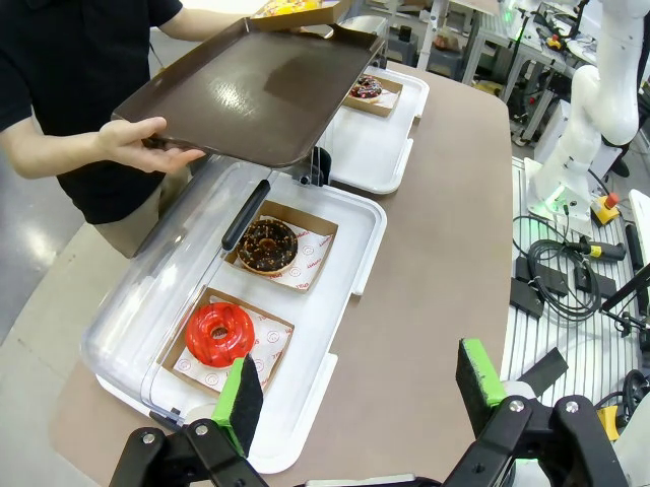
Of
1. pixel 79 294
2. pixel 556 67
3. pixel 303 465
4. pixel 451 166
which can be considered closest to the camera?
pixel 303 465

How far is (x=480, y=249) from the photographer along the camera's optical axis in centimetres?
62.2

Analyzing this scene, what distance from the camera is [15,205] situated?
1612 mm

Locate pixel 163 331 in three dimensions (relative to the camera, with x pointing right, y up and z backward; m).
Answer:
(-0.153, -0.078, -0.322)

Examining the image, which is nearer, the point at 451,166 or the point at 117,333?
the point at 117,333

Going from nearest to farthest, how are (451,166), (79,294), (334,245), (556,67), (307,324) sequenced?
1. (307,324)
2. (334,245)
3. (451,166)
4. (79,294)
5. (556,67)

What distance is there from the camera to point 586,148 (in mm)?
733

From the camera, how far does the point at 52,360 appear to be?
46.68 inches

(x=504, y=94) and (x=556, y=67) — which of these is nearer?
(x=556, y=67)

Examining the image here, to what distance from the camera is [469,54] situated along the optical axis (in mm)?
2065

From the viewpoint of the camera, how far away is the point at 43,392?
3.624 ft

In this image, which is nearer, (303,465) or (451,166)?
(303,465)

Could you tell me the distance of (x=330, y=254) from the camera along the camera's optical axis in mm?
578

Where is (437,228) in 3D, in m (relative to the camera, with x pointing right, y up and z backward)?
(0.202, 0.036, -0.638)

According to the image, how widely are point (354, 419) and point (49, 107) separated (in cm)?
65.3

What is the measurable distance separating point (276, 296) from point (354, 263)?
0.133 m

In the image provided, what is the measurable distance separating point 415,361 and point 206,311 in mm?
300

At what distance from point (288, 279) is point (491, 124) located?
2.240ft

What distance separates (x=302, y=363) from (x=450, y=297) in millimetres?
258

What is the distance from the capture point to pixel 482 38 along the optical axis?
185.9cm

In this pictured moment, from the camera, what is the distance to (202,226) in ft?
1.258

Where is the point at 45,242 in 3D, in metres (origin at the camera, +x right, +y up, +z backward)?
(-1.421, 0.030, -1.498)

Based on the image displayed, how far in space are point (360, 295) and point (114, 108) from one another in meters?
0.514
